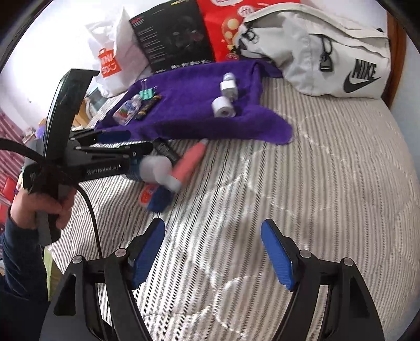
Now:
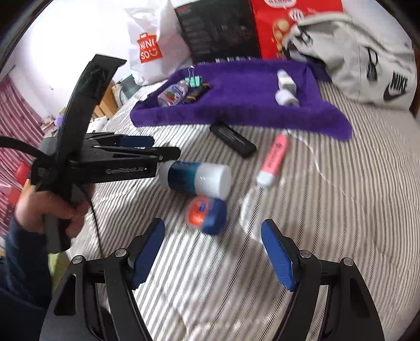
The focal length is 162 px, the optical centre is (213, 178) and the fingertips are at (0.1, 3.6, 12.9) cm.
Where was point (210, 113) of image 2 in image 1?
[155, 129]
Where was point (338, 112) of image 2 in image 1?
[273, 116]
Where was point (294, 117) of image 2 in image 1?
[227, 126]
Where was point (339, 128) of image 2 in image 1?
[276, 132]
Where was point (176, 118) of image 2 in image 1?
[127, 138]
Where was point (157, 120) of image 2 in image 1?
[113, 140]
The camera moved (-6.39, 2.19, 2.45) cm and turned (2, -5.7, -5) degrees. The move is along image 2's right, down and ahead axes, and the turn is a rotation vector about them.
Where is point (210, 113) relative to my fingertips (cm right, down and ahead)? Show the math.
Same point in image 1: (155, 129)
Lens distortion: too large to triangulate
Depth by eye ~ 22.5 cm
Right of the camera ~ -0.4 cm
Down from the camera ~ -9.6 cm
From the fingertips = (right, down, depth) - fingertips = (-0.4, -9.6, 22.5) - (0.1, 3.6, 12.9) = (-0.5, -13.2, 9.6) cm
Between the fingers? no
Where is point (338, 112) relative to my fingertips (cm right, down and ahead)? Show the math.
Same point in image 1: (273, 116)
Lens distortion: too large to triangulate
Depth by eye ~ 15.1 cm
Right of the camera ~ 16.3 cm
Down from the camera ~ -8.6 cm
From the fingertips = (right, down, depth) - fingertips = (16.3, -8.6, 15.1) - (0.1, 3.6, 12.9) = (16.2, -12.2, 2.2) cm
Between the fingers? no
